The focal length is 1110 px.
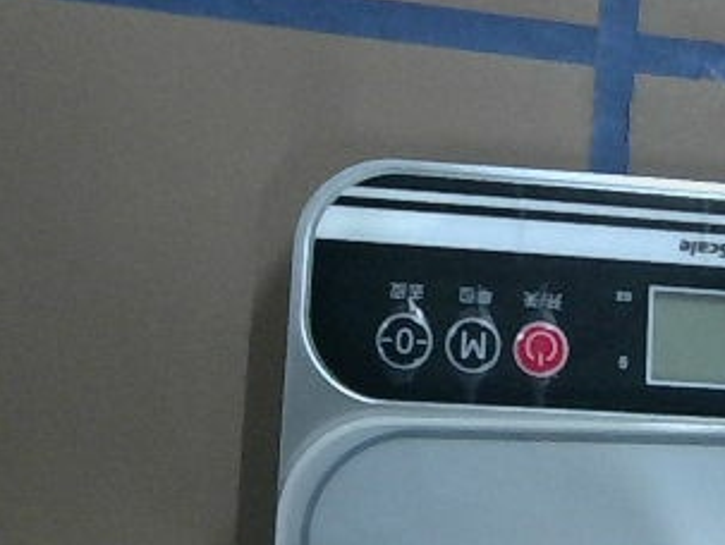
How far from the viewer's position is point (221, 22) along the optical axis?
26.3cm

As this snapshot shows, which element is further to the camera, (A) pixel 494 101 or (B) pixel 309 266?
(A) pixel 494 101

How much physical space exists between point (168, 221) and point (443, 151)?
65 millimetres

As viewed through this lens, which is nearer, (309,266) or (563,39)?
(309,266)

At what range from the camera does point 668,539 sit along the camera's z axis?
0.22 m

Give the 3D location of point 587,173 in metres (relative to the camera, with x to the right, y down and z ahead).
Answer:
(0.053, -0.024, 0.261)

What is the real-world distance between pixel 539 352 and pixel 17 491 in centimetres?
11.6

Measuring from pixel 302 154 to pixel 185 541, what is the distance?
0.09 metres

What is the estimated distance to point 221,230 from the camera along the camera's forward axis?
0.26 meters

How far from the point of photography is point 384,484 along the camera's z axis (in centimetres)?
21.6

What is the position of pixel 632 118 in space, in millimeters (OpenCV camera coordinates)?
(65, -37, 262)

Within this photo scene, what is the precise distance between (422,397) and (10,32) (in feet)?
0.41

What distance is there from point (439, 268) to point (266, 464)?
0.195 feet

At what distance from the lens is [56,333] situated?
0.830ft

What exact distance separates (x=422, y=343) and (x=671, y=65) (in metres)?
0.10

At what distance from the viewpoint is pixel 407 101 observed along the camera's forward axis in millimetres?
262

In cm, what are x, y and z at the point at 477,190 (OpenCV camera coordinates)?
(2.5, -1.8, 23.7)

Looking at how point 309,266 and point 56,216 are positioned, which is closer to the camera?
point 309,266

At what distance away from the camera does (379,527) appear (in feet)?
0.70

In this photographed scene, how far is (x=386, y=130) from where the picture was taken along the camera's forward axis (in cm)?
26.1

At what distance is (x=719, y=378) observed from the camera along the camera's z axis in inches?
9.18
